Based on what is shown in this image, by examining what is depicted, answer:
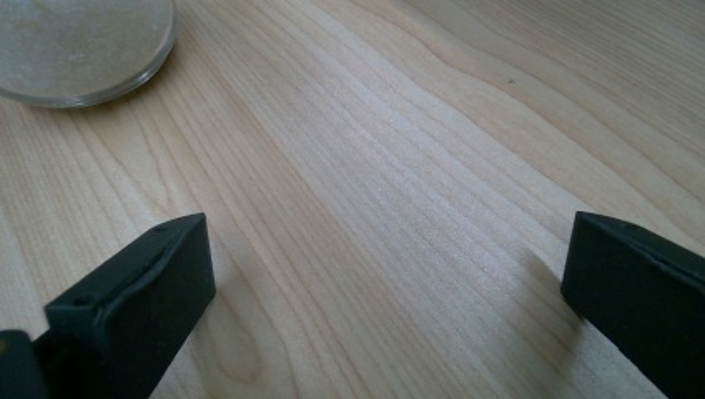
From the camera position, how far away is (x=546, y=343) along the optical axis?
0.381 ft

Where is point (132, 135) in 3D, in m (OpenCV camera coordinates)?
(-0.100, -0.029, 0.163)

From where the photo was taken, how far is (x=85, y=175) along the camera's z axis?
0.506ft

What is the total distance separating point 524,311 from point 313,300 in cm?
7.2

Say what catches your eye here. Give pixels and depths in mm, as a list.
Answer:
- pale striped-grain wooden table (416, 182): 146 mm

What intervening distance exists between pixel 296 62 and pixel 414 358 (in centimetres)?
14.3

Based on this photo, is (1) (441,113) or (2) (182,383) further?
(1) (441,113)

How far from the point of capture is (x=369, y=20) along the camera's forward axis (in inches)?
7.54

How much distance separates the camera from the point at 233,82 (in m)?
0.175

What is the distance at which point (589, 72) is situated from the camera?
0.170 meters

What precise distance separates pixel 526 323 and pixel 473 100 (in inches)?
3.82

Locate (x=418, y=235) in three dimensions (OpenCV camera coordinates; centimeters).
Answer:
(2.5, 1.3, 13.5)

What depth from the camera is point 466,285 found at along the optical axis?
4.95 inches

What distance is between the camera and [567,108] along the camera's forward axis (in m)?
0.160

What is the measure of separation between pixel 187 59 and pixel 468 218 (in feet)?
0.521

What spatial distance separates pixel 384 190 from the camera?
14.4 cm

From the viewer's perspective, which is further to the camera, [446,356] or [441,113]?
[441,113]
